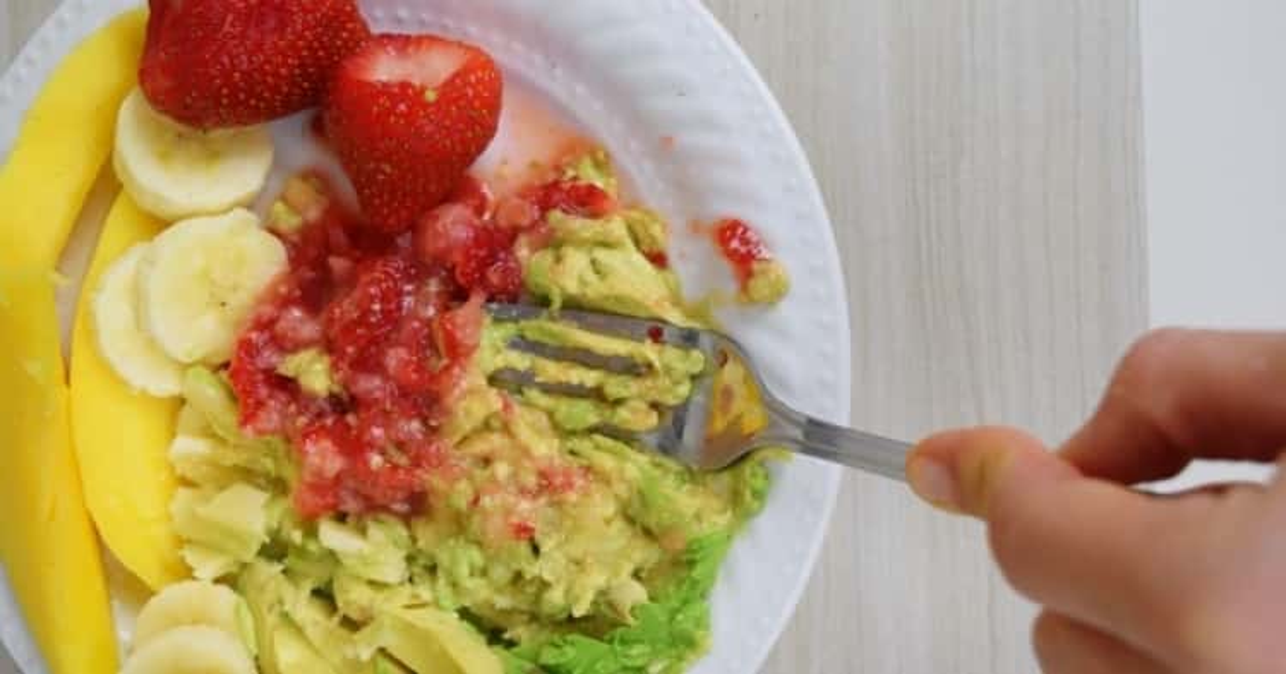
> What's the range from the camera to the banana slice @ x=187, y=163, in cm? Number only.
40.2
> In the real world, how wide is the metal fork @ x=697, y=410, in cm? Number only.
2.6
> Estimate, in the real 3D scene, the distance from the metal fork @ x=697, y=410 to the mango slice @ x=124, y=431. Give it in cm. Number only.
11.2
> Any idea how wide the red strawberry @ x=412, y=122 is, in cm? Number only.
3.1
